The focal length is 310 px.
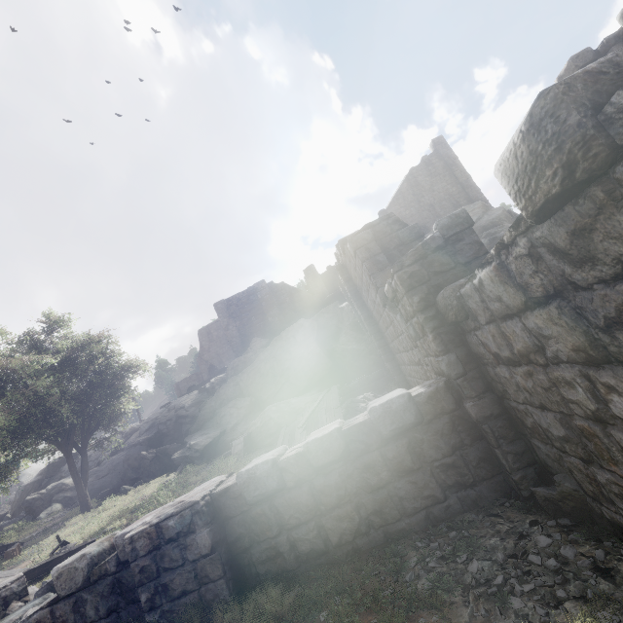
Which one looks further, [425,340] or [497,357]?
[425,340]

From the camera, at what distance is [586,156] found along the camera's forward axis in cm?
132

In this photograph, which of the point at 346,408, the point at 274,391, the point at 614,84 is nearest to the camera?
the point at 614,84

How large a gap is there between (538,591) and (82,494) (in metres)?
25.5

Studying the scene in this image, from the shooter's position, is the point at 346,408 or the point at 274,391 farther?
the point at 274,391

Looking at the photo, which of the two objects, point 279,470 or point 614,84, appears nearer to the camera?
point 614,84

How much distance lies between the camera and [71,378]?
2017 centimetres

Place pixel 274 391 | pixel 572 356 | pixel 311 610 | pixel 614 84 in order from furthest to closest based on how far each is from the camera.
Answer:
pixel 274 391 → pixel 311 610 → pixel 572 356 → pixel 614 84

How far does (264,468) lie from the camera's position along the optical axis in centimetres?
466

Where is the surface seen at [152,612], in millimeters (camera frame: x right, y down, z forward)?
(-2195, 4156, 4297)

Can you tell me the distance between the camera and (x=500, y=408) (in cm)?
405

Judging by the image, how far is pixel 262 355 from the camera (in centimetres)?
2742

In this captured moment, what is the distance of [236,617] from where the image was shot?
3754 millimetres

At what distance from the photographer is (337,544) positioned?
4395mm

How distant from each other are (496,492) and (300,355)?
21376 mm

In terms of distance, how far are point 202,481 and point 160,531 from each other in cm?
1117

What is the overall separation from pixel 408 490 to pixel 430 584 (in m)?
1.19

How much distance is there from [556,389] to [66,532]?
20488 millimetres

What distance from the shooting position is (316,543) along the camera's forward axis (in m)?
4.44

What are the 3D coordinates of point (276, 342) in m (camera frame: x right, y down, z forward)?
(-3.03, 2.69, 27.34)

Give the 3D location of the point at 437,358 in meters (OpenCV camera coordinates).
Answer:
(1.83, 0.68, 4.52)

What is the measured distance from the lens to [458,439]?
4383mm

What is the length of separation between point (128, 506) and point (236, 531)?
13.8 meters
